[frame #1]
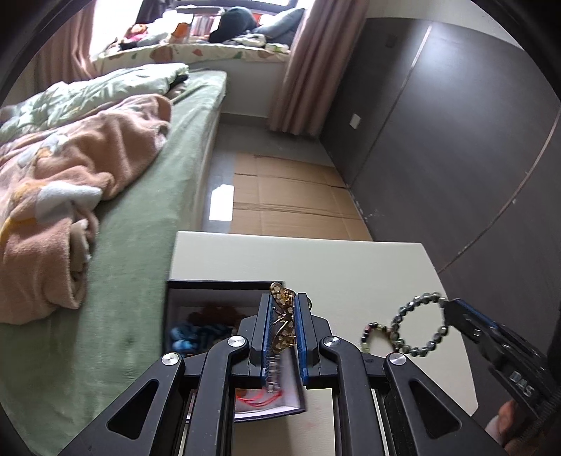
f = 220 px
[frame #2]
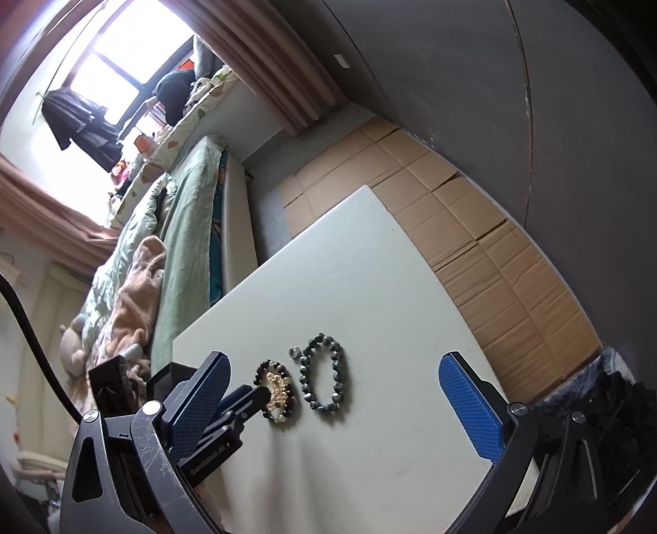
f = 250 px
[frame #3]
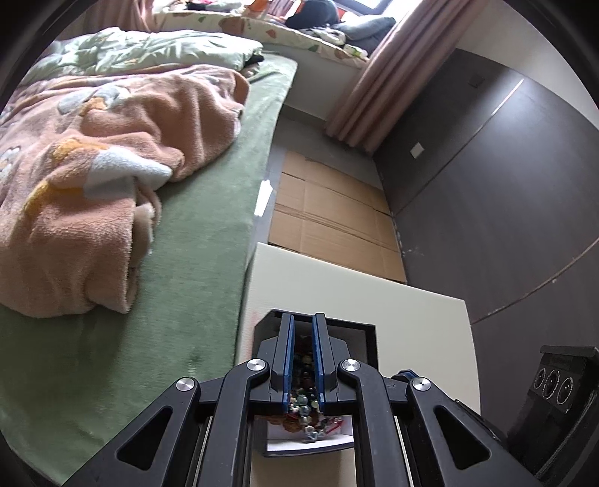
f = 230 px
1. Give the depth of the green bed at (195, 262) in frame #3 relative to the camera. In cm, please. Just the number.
22
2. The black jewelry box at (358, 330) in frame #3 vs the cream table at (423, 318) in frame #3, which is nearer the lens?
black jewelry box
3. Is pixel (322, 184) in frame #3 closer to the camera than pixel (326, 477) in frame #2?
No.
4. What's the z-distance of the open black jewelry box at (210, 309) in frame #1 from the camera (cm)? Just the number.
20
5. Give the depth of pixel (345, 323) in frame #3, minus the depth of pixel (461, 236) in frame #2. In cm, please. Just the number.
-46
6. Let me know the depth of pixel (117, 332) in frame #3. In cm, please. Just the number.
15
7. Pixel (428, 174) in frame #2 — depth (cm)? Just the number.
80
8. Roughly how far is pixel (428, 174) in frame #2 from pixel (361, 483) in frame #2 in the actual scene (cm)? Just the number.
91
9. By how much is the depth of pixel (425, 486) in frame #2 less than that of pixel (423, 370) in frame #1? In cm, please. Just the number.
8
